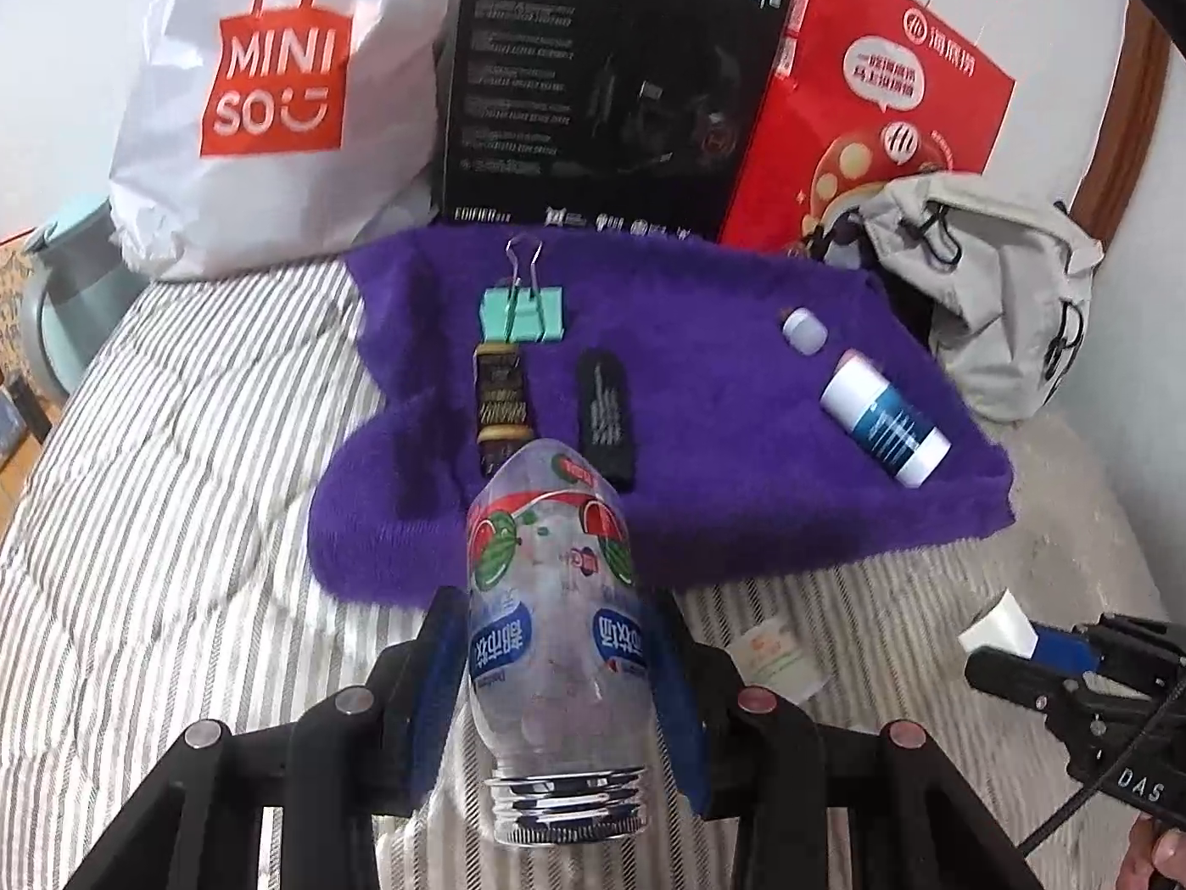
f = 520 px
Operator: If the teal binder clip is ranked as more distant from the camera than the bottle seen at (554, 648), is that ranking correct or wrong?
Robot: correct
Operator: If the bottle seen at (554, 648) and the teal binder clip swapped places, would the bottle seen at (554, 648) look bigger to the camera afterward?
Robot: no
